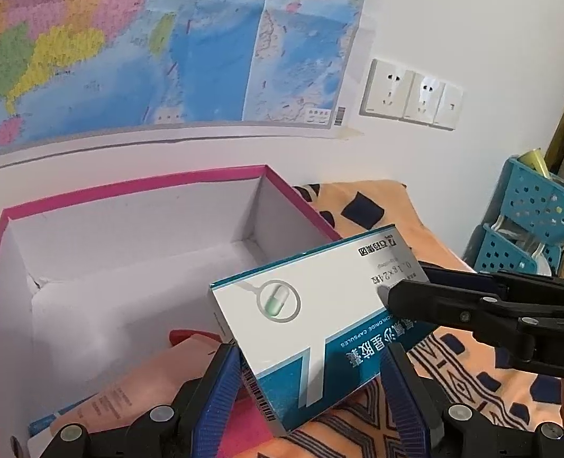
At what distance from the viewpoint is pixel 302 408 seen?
109 millimetres

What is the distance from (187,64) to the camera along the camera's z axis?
308 mm

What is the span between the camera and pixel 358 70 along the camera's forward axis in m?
0.40

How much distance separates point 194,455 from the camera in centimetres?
6.4

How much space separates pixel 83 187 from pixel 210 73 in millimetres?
189

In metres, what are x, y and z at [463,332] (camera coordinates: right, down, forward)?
(0.224, 0.125, 0.344)

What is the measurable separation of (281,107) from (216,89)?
89 mm

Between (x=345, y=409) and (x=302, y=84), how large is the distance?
366mm

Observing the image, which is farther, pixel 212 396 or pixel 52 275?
pixel 52 275

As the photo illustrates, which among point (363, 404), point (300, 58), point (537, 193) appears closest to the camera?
point (363, 404)

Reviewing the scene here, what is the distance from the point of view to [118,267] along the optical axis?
0.34 meters

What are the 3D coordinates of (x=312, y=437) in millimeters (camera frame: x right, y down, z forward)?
(22, 166, 222)

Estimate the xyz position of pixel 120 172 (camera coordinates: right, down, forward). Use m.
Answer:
(-0.185, -0.069, 0.337)

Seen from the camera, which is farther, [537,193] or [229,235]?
[537,193]

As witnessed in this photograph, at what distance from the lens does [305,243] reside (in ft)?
1.06

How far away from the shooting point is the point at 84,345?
25.1 cm

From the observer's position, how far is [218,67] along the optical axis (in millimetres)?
327

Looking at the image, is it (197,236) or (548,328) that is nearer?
(548,328)

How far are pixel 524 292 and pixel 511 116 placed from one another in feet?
2.37

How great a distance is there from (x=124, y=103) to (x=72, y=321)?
227 millimetres

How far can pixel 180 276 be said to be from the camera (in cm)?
34.7

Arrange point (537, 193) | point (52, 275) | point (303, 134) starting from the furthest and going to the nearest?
point (537, 193)
point (303, 134)
point (52, 275)

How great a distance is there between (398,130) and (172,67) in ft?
1.19
